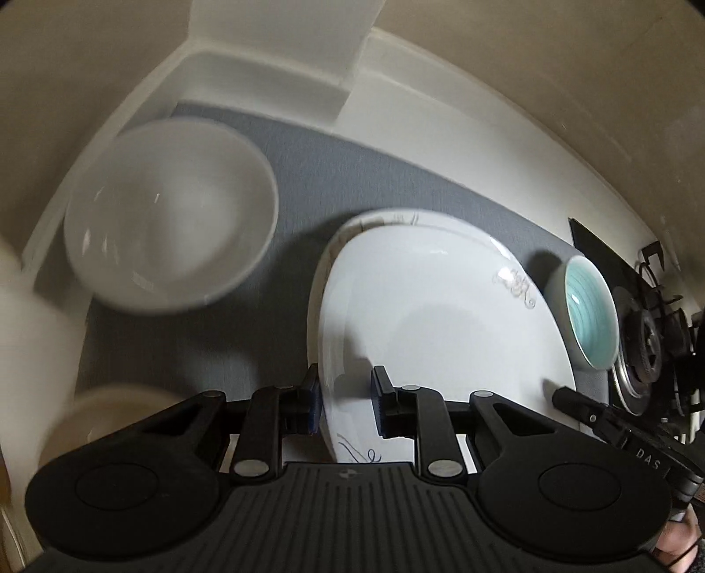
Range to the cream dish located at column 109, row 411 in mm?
117

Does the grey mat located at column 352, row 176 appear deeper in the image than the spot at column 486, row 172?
no

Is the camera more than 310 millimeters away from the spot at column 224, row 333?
no

